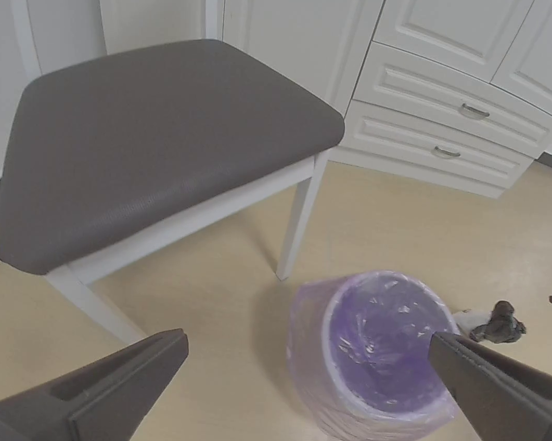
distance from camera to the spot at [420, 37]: 21.9 inches
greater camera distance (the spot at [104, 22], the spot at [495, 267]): the spot at [495, 267]
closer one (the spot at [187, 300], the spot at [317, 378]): the spot at [317, 378]
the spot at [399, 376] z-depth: 16.5 inches
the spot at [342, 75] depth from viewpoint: 27.2 inches
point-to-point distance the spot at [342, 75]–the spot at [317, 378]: 29.0 inches
